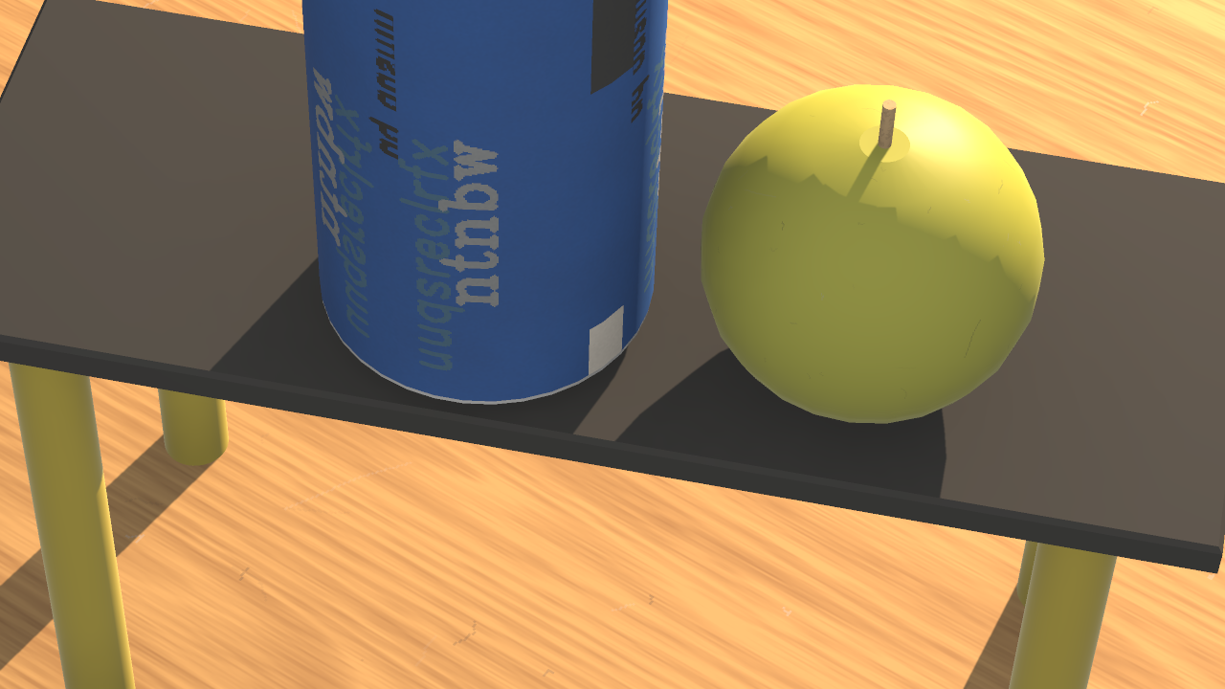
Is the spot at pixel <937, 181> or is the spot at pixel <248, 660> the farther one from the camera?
the spot at pixel <248, 660>

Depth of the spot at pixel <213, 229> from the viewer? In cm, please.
67.4 cm

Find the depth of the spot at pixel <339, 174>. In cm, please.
61.1 cm

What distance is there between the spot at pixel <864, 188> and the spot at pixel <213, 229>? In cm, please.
14.4 cm

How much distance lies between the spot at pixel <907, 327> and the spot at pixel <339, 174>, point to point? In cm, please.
10.7 cm

